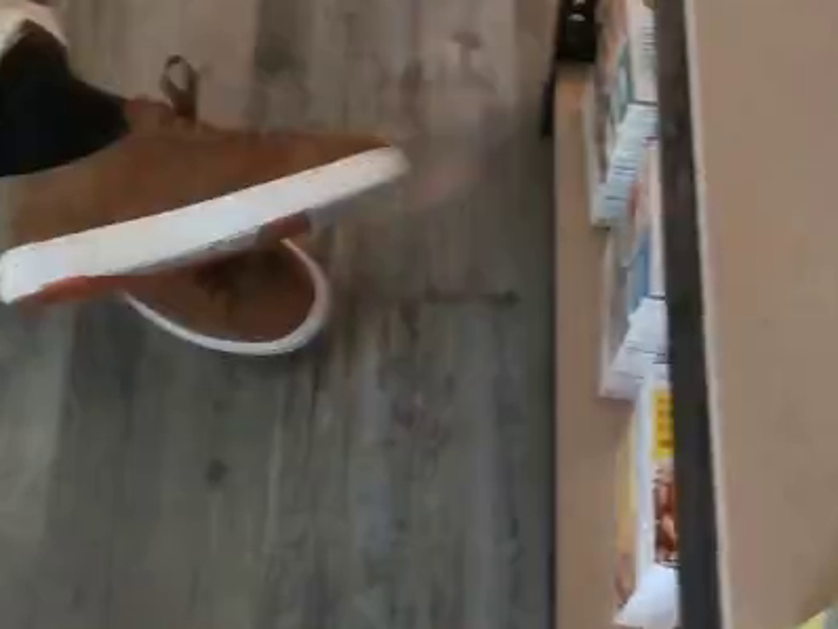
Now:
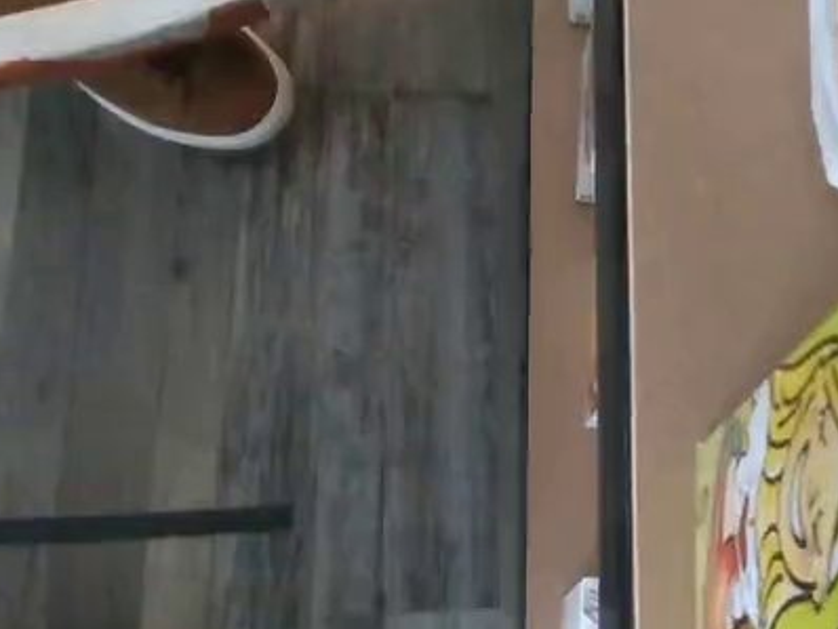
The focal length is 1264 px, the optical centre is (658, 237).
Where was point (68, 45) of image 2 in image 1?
[124, 260]
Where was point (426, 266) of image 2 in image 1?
[454, 464]
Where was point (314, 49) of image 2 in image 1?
[349, 256]
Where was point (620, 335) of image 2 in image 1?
[706, 534]
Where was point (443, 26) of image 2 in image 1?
[470, 232]
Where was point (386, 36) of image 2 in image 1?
[416, 243]
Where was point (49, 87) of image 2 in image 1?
[99, 301]
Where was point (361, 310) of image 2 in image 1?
[390, 509]
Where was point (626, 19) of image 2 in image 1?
[704, 256]
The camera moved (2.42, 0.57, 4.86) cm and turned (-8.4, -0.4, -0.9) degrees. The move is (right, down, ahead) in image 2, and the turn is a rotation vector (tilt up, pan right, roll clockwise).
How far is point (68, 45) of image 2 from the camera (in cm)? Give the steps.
In image 1: (124, 260)
Lens distortion: small
Corrected for the turn = (124, 260) rotated by (8.4, 0.4, 0.9) degrees = (131, 66)
Disparity in x = 131 - 68 = 63 px
Pixels from centre = 131 - 658 = -527 px
Depth = (focal length * move right - pixels from centre * move ahead) / disparity = (1264 * 2.42 - (-527) * 4.86) / 63 = (3058.88 - (-2561.22)) / 63 = 5620.1 / 63 = 89.2 cm
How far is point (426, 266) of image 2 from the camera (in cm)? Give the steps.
In image 1: (454, 464)
Lens distortion: small
Corrected for the turn = (454, 464) rotated by (8.4, 0.4, 0.9) degrees = (464, 273)
Disparity in x = 464 - 426 = 38 px
Pixels from centre = 464 - 658 = -194 px
Depth = (focal length * move right - pixels from centre * move ahead) / disparity = (1264 * 2.42 - (-194) * 4.86) / 38 = (3058.88 - (-942.84)) / 38 = 4001.72 / 38 = 105.3 cm
